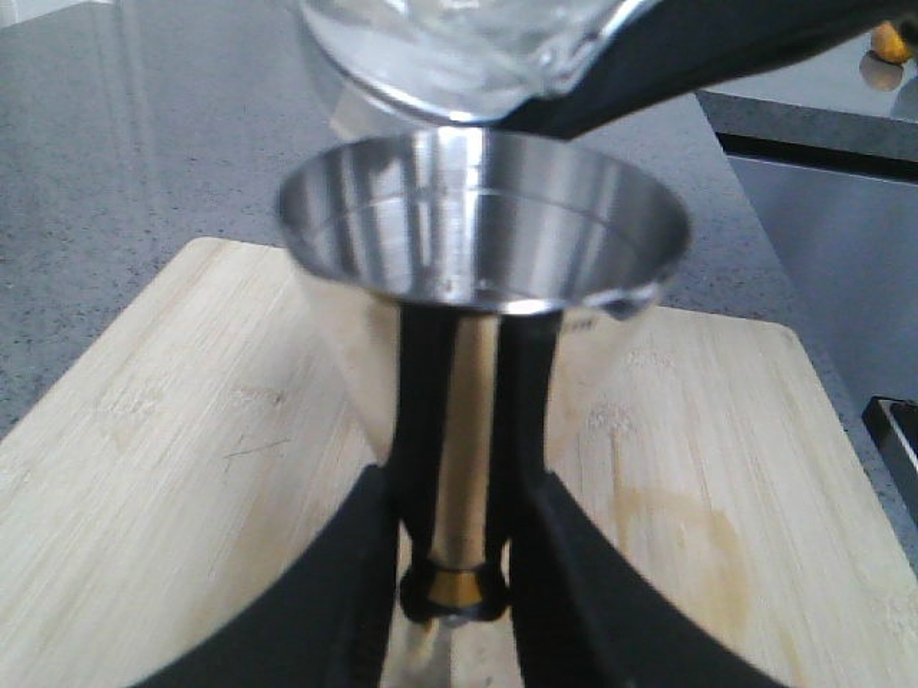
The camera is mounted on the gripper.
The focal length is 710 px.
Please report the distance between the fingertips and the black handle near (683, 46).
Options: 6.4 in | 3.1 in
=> 3.1 in
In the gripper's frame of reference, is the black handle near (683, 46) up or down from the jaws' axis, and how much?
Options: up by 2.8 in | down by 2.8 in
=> up by 2.8 in
